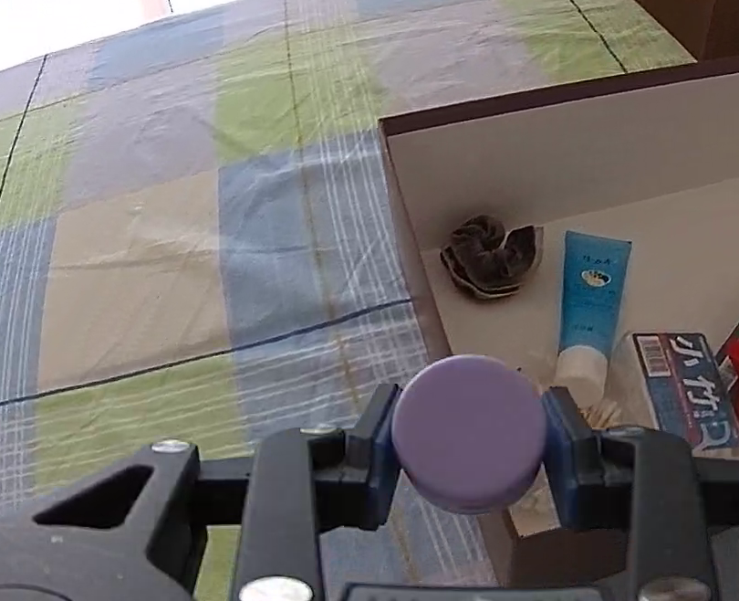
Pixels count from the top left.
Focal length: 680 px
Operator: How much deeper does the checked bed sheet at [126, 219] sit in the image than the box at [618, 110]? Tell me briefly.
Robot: Around 130 mm deeper.
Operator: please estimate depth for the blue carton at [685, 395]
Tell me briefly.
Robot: The camera is 330 mm from the blue carton at [685, 395].
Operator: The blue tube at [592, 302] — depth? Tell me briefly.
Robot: Looks like 389 mm.
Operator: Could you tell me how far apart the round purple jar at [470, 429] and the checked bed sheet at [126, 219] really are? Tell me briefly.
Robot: I get 463 mm.
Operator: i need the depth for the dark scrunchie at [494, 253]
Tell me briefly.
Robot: Somewhere near 415 mm.
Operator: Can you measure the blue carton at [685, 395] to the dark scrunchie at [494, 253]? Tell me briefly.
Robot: Best guess: 148 mm.
